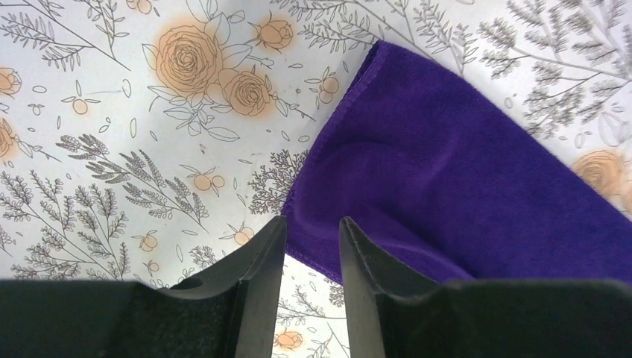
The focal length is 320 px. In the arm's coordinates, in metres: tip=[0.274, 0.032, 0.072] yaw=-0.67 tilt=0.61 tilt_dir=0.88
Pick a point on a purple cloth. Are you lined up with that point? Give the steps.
Purple cloth: pixel (426, 167)
Spot straight below the gripper: (312, 186)
Offset right in the picture ≈ 0.075 m
Offset up in the picture ≈ 0.013 m
Picture right, in the arm's axes = (cos(yaw), sin(yaw)) = (cos(-0.67), sin(-0.67)) = (0.784, -0.621)
Picture up, in the arm's axes = (-sin(yaw), cos(yaw)) = (0.621, 0.784)
Move = offset right × picture right + offset up × picture up = 0.075 × (0.784, -0.621) + 0.013 × (0.621, 0.784) = (0.067, -0.036) m
Goal = tip + move = (0.274, 0.032) + (0.067, -0.036) = (0.341, -0.004) m
Length of the move = √(0.067² + (-0.036)²) = 0.076 m
Lined up (within 0.02 m)? 0.076 ≥ 0.02, so no
